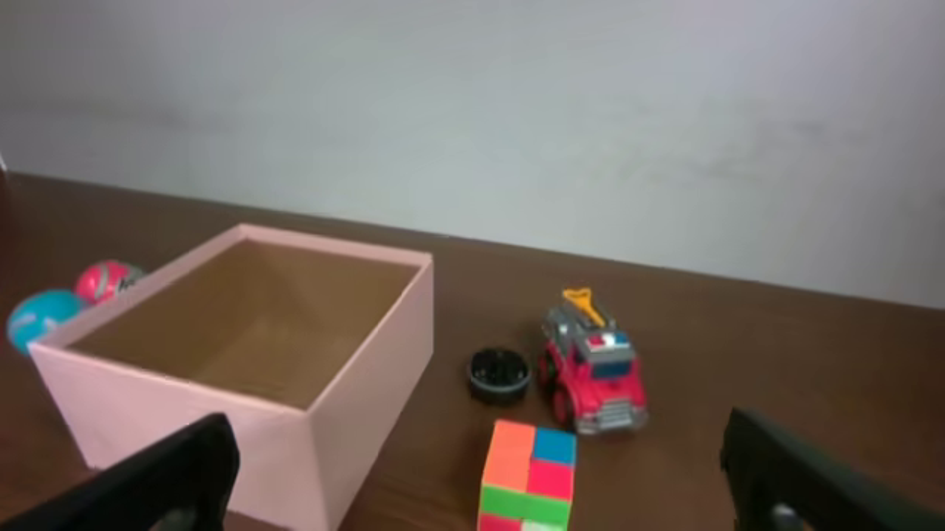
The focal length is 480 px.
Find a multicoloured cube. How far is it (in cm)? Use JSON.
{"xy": [526, 496], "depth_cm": 26.3}
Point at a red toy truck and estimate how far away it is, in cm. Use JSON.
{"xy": [588, 363], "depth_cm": 34.6}
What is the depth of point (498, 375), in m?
0.39
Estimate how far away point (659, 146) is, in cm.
56.1
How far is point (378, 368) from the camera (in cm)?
31.5
